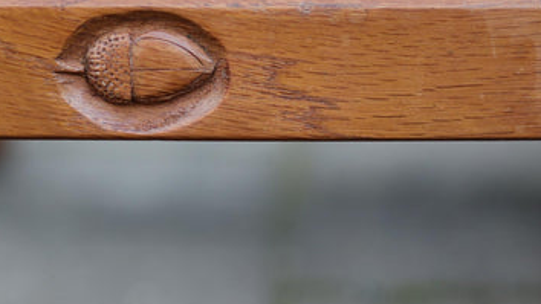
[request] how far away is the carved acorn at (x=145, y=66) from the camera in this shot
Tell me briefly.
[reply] I'd estimate 46.2 centimeters.
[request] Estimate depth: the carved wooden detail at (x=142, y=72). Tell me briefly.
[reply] Looks like 46.2 centimeters.
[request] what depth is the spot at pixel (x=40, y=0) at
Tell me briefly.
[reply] The spot at pixel (x=40, y=0) sits about 45.9 centimeters away.
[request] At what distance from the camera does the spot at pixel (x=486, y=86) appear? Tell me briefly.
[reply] 45.8 centimeters from the camera.
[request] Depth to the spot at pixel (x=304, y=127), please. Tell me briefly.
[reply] Close to 46.1 centimeters.
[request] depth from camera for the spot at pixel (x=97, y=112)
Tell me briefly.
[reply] It's about 46.6 centimeters away.
